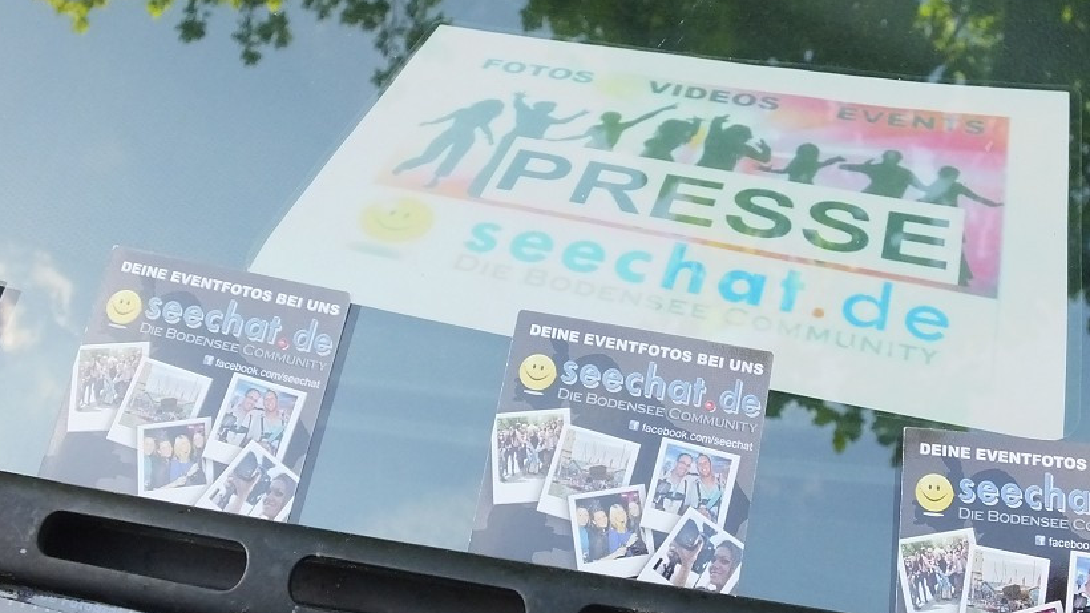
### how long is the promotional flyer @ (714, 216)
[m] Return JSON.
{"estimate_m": 0.302}

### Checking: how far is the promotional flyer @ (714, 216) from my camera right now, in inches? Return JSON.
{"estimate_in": 25.7}

